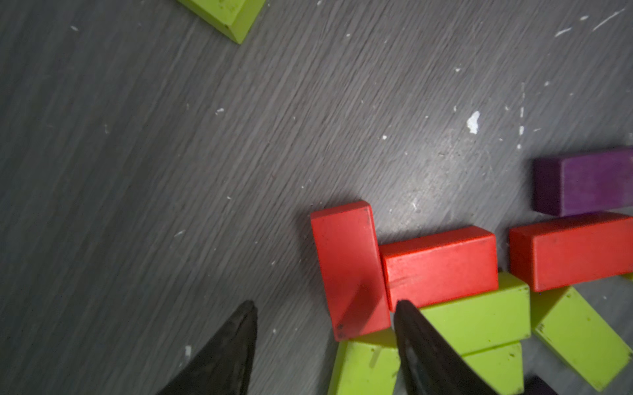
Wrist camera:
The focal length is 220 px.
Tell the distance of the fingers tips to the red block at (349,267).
approx. 0.9 inches
